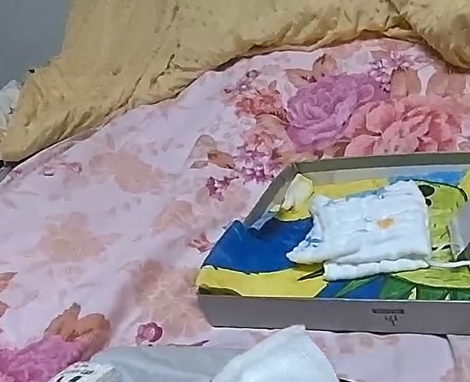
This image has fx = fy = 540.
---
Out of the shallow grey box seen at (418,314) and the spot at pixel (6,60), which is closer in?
the shallow grey box seen at (418,314)
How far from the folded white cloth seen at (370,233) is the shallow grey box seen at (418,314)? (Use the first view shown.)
11.6 centimeters
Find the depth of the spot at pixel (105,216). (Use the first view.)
61.3 centimeters
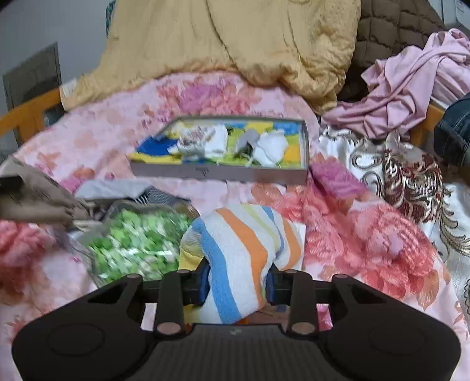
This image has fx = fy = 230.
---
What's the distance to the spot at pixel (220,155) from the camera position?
48.3 centimeters
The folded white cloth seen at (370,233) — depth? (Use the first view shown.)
47.1 centimeters
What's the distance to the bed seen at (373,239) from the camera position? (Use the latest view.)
23.8 centimeters
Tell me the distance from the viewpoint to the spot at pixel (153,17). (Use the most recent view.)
80.6 centimeters
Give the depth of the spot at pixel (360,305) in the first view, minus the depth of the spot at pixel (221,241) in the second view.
27.1 centimeters
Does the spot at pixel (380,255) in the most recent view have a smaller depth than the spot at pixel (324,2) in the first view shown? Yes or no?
yes
